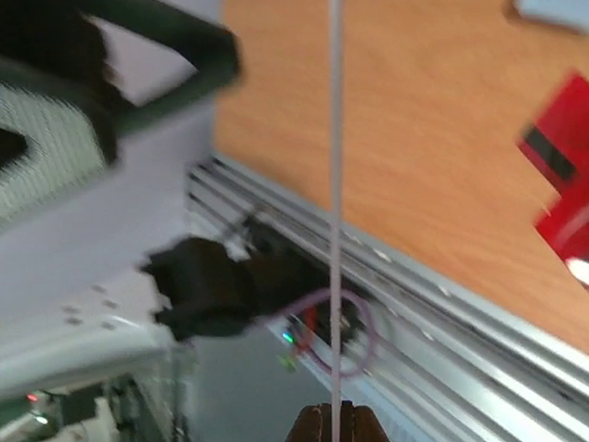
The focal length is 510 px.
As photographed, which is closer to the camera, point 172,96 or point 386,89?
point 172,96

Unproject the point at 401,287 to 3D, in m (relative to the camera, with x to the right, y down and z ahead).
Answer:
(0.087, 0.055, 0.411)

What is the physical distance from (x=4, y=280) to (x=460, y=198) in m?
0.628

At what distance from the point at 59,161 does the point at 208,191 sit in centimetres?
61.8

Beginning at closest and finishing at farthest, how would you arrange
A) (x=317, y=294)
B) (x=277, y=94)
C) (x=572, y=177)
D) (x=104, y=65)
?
(x=104, y=65), (x=572, y=177), (x=317, y=294), (x=277, y=94)

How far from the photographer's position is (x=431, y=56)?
364mm

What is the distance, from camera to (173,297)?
0.442m

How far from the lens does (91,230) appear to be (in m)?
0.740

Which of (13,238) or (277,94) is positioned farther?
(13,238)

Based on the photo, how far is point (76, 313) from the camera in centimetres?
42.5

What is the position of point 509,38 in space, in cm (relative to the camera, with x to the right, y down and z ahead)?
(13.1, -11.2, 30.8)

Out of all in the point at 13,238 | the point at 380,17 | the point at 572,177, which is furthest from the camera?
the point at 13,238

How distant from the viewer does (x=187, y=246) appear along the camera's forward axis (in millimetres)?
451

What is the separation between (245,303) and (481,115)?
9.83 inches

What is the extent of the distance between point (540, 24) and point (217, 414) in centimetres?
67.6

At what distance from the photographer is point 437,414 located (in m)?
0.377

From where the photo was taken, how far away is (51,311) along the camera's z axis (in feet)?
1.398

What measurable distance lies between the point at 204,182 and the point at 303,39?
0.293 m

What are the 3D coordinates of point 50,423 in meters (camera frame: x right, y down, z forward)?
(-0.603, 0.500, 1.275)

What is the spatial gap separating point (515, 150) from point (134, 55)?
1.742 ft

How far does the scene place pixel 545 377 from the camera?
1.010ft

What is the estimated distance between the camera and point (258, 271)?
0.489 meters
